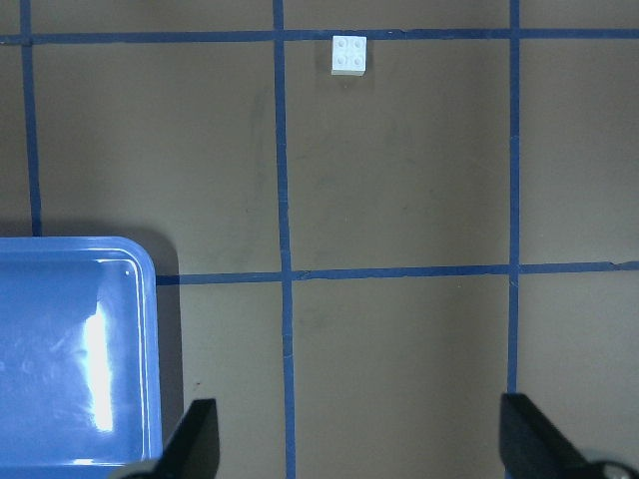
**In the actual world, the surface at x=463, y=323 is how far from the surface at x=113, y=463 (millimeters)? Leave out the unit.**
394

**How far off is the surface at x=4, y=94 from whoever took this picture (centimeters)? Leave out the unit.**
44.8

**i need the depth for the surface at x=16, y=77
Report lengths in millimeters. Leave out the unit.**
447

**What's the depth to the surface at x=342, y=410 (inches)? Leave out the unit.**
19.3

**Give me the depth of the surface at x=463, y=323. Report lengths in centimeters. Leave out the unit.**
48.8

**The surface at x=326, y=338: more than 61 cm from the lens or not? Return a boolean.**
false

